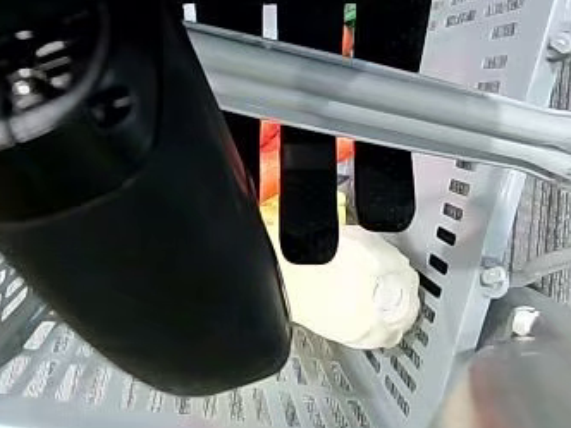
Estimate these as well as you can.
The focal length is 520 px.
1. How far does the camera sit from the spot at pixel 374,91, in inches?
It's about 4.2 in away.
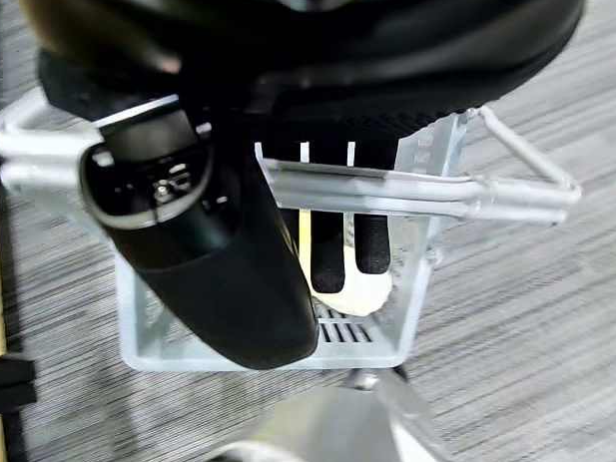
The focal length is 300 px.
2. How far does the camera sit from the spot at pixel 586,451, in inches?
It's about 20.8 in away.
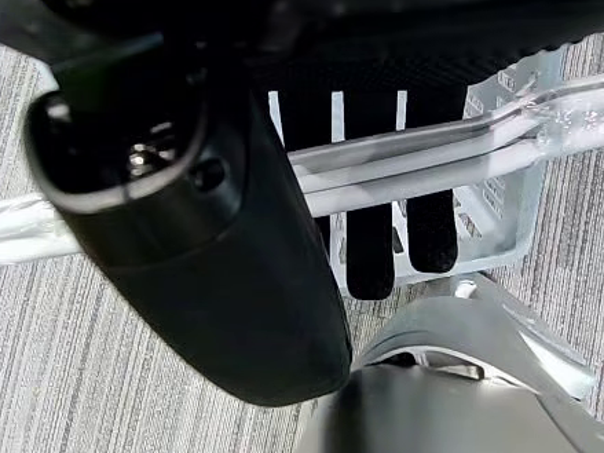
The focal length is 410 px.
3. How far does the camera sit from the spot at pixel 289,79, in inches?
It's about 2.9 in away.
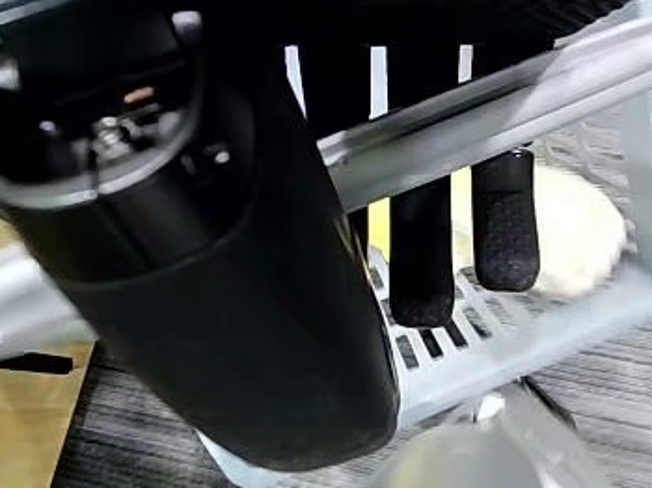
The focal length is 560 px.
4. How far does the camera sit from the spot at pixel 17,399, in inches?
It's about 21.1 in away.
